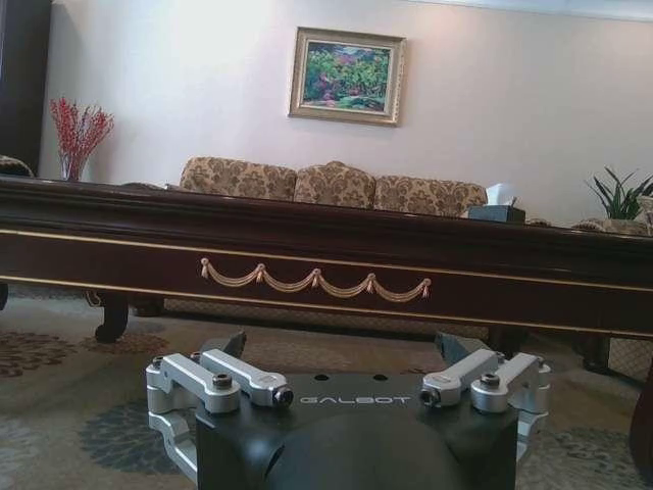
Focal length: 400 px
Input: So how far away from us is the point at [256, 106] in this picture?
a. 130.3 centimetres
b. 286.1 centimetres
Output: b.
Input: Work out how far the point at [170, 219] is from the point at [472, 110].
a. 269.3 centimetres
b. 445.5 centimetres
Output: a.
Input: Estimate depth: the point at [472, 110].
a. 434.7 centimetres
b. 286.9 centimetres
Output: b.
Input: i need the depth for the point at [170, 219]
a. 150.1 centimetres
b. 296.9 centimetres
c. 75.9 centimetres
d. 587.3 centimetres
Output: c.
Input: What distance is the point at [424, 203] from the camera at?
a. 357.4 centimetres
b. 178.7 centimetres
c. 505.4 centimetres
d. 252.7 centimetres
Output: d.
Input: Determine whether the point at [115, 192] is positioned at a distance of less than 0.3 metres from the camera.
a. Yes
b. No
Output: b.
